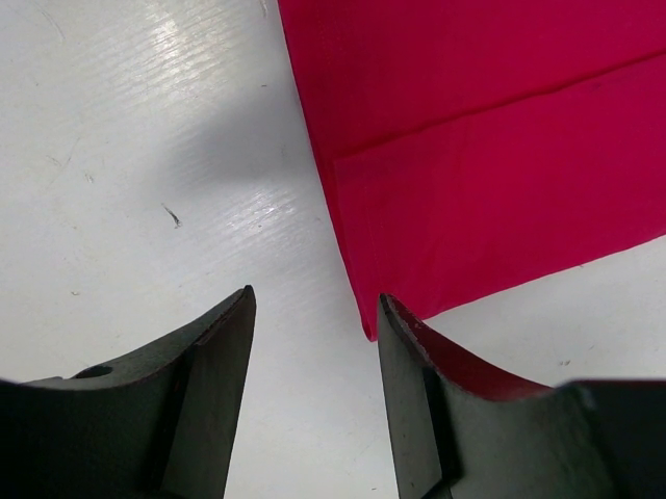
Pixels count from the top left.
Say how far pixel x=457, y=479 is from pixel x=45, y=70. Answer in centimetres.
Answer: 20 cm or so.
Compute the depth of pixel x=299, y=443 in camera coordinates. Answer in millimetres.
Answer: Estimated at 296 mm.
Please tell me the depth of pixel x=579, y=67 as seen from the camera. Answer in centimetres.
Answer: Somewhere near 19 cm.
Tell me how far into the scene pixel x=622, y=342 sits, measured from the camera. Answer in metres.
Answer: Around 0.30 m.
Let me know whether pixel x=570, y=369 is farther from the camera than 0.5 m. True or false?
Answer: false
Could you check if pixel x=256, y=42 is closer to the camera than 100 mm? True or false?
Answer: false
